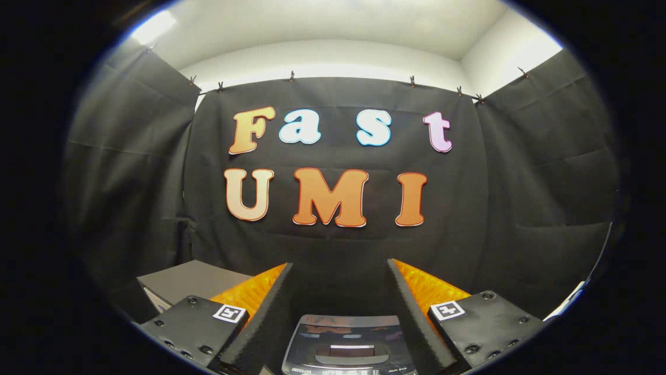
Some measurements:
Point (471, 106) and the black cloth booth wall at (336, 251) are 1.522 m apart.
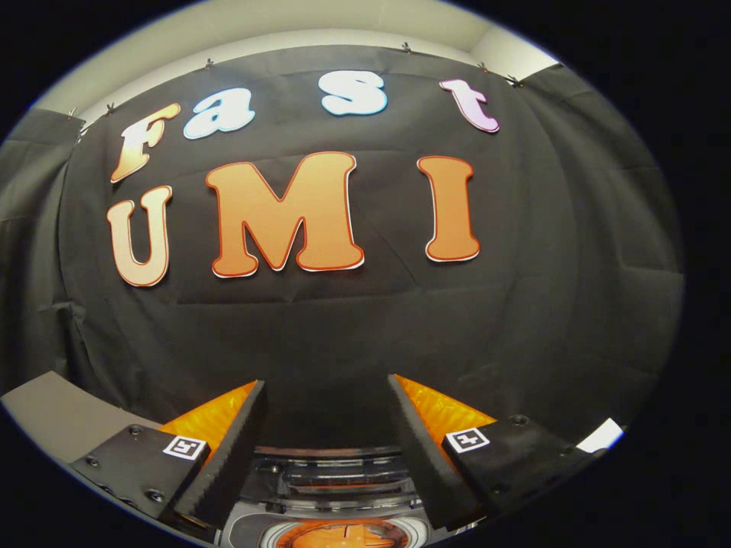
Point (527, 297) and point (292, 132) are 0.891 m apart.
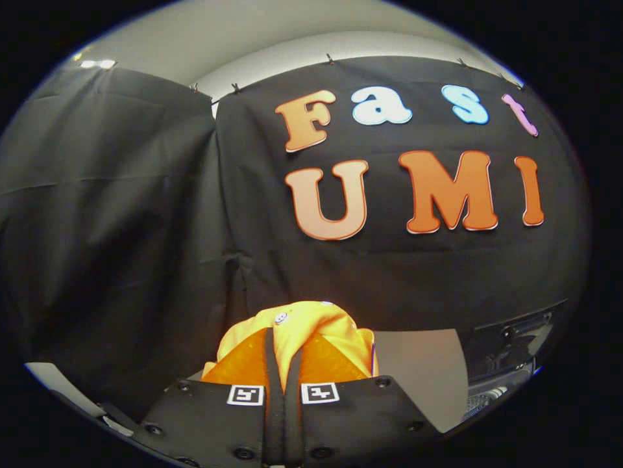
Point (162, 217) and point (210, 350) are 0.632 m apart.
